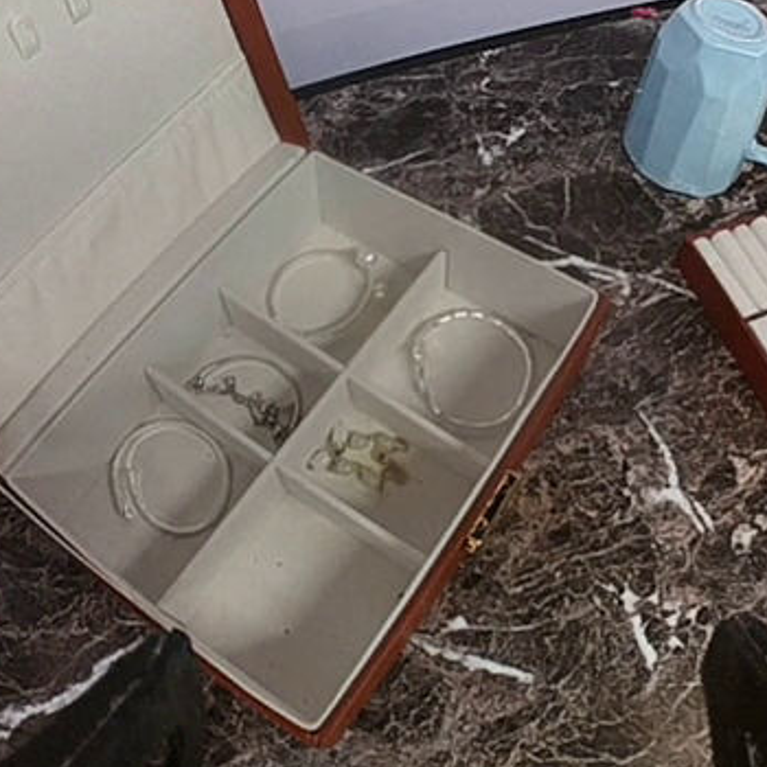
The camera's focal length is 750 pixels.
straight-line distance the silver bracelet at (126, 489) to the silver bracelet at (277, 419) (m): 0.08
